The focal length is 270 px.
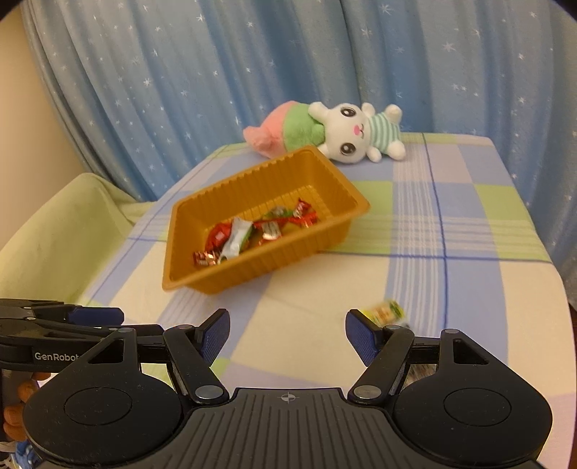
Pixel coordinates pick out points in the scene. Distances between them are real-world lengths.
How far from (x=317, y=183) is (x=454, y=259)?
0.826 feet

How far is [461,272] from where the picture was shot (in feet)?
0.90

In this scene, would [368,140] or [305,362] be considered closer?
[305,362]

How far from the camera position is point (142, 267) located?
1.526ft

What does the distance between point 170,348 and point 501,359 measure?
0.926 feet

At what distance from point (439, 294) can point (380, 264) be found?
0.278 feet

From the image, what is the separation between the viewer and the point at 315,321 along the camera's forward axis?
294 millimetres

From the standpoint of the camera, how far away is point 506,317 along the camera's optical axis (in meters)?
0.21

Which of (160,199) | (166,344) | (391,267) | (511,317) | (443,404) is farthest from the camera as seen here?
(160,199)

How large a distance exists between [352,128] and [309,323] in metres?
0.36

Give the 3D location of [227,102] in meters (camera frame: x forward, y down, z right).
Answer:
(0.750, -0.466, -0.192)

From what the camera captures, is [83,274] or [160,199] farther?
[83,274]

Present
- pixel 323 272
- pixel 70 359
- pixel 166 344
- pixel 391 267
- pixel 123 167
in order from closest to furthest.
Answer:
1. pixel 166 344
2. pixel 70 359
3. pixel 391 267
4. pixel 323 272
5. pixel 123 167

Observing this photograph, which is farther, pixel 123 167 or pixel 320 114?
pixel 123 167

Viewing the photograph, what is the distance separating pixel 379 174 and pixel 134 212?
1.20 m

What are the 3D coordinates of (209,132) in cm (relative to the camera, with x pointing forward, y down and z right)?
(87.9, -42.1, -28.2)

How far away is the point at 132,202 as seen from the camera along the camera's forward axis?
4.201 ft

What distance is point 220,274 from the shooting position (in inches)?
12.89

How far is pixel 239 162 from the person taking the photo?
683 millimetres

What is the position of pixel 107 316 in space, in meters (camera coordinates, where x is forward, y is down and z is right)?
(0.196, 0.059, -0.160)

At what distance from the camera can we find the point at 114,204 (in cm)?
121.5

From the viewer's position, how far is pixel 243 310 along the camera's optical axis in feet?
1.09

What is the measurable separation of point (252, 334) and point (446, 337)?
0.830 feet
